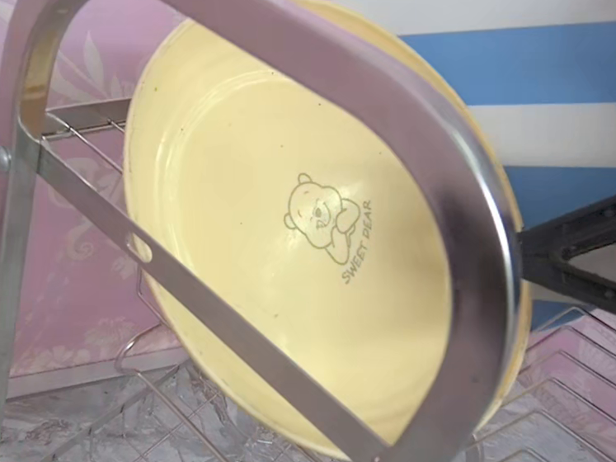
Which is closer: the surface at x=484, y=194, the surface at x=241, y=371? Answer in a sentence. That would be the surface at x=484, y=194.
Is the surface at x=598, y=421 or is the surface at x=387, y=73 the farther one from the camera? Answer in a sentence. My answer is the surface at x=598, y=421.
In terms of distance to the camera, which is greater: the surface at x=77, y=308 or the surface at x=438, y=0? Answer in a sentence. My answer is the surface at x=77, y=308.
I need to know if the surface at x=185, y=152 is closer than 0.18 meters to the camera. Nope.
